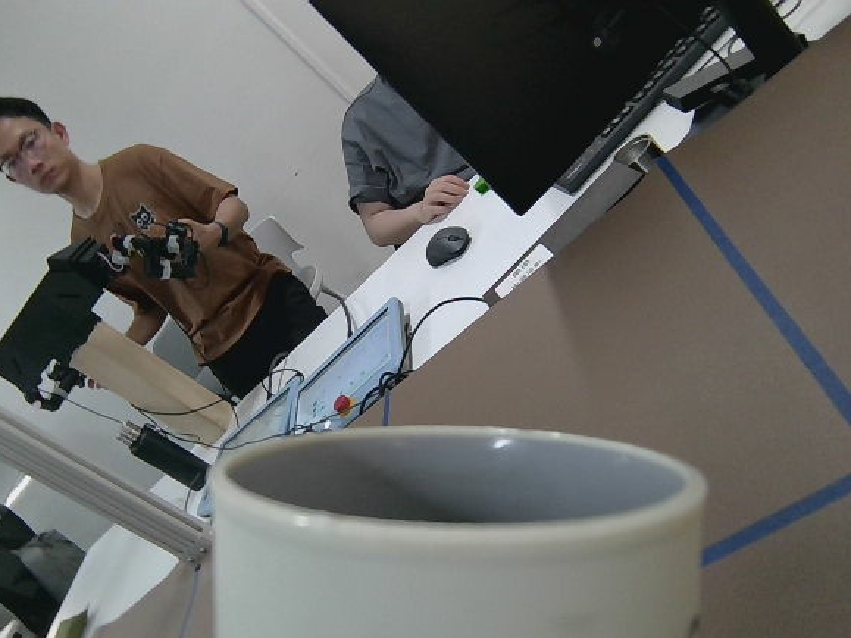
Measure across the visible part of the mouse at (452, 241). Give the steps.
Actual size: about 8.6 cm
Edges: (426, 254), (467, 234)
Apparent size = sqrt((467 - 426)^2 + (254 - 234)^2) = 46 px
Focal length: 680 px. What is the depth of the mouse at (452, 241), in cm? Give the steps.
Depth = focal length * actual size / apparent size = 680 * 8.6 / 46 = 127.1 cm
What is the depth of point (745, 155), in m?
0.568
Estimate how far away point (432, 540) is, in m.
0.089
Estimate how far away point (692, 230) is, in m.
0.565
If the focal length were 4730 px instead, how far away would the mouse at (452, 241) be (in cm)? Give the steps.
Depth = focal length * actual size / apparent size = 4730 * 8.6 / 46 = 884.3 cm
